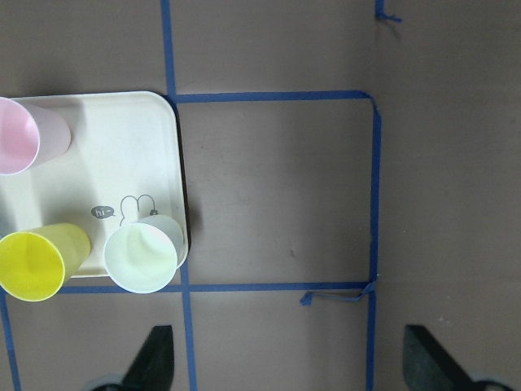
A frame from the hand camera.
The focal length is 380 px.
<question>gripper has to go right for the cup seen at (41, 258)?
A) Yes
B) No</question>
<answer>B)</answer>
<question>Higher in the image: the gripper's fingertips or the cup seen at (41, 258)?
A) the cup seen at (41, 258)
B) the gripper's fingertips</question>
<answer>A)</answer>
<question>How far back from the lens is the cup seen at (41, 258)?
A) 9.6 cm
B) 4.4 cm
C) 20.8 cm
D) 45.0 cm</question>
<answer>D)</answer>
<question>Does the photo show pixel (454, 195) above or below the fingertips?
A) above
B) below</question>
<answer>A)</answer>
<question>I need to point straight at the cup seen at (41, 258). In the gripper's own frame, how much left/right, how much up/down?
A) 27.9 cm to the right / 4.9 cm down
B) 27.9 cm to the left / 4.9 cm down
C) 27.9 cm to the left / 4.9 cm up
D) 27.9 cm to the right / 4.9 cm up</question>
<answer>B)</answer>
